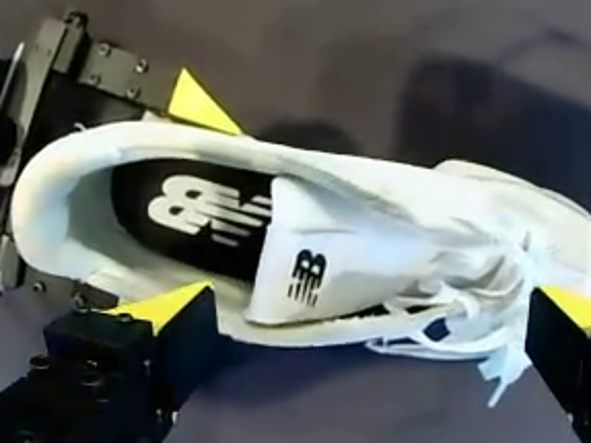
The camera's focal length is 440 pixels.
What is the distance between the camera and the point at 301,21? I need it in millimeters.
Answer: around 224 millimeters
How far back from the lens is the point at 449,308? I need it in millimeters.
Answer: around 157 millimeters
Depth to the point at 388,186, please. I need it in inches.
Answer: around 5.4 inches
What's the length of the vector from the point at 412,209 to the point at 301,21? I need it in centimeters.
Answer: around 14.3 centimeters
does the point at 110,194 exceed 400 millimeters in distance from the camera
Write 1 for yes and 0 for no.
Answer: 0
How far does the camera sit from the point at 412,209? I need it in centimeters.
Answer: around 13.7 centimeters
